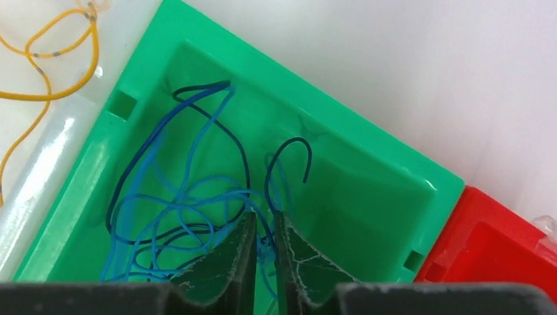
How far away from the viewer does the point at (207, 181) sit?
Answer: 7.4 inches
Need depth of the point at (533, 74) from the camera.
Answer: 9.0 inches
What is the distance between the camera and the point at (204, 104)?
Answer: 7.2 inches
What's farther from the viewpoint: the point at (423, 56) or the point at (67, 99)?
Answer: The point at (423, 56)
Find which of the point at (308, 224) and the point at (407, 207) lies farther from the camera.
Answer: The point at (308, 224)
